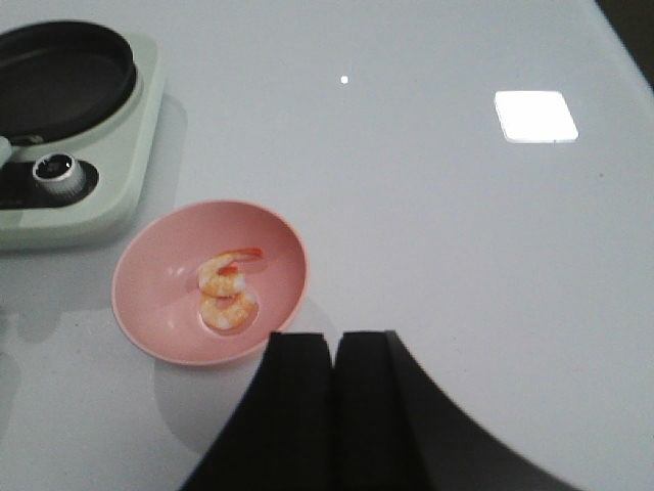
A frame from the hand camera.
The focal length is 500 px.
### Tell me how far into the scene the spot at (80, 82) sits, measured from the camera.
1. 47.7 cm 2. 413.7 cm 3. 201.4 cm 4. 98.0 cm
1

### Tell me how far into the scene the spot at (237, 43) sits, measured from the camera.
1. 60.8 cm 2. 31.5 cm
1

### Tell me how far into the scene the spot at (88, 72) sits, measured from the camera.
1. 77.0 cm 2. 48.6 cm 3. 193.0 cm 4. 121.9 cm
2

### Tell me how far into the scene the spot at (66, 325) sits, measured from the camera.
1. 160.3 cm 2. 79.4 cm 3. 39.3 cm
3

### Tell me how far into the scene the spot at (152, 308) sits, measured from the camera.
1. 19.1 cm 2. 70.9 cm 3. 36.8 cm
3

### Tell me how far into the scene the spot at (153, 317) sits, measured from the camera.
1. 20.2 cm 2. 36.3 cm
2

